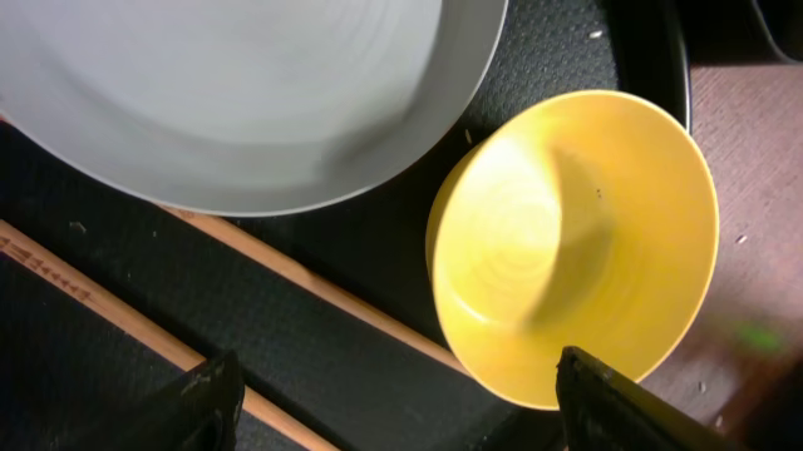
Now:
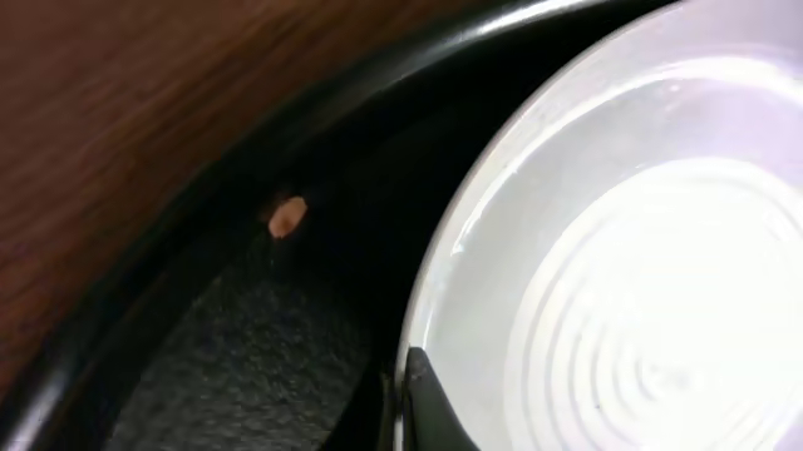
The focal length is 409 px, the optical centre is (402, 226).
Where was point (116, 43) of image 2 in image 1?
out of view
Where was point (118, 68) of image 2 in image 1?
out of view
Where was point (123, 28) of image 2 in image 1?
out of view
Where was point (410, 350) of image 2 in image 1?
on the gripper
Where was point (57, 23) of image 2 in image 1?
out of view
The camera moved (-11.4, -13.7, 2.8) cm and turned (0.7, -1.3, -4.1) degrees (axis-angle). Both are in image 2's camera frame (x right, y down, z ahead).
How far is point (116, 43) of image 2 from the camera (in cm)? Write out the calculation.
In image 1: out of view, so can't triangulate
Depth ~ 8.5 cm
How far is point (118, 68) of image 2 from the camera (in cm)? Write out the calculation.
In image 1: out of view, so can't triangulate
Depth ~ 8.6 cm
